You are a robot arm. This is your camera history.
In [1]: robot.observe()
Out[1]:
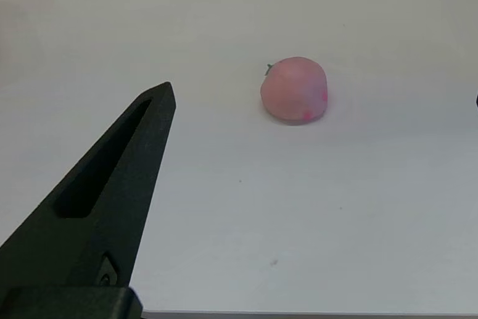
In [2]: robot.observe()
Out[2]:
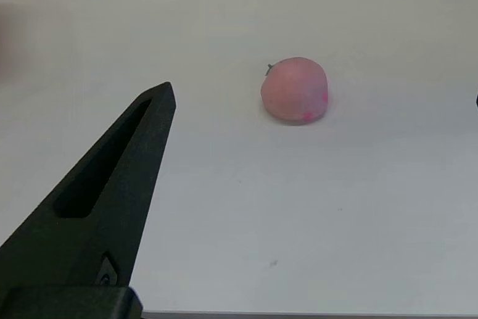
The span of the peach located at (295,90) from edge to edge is 2.4 in.
